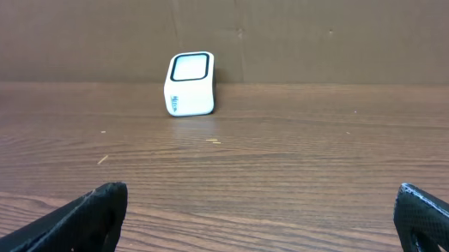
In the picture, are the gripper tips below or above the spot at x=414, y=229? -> Above.
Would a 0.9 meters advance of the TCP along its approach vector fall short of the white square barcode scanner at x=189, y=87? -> Nope.
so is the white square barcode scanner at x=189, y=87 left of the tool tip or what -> Yep.
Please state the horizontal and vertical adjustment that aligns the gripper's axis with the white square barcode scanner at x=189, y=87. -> 0.130 meters to the left, 0.128 meters down.
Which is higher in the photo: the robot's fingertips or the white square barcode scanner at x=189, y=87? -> The white square barcode scanner at x=189, y=87.
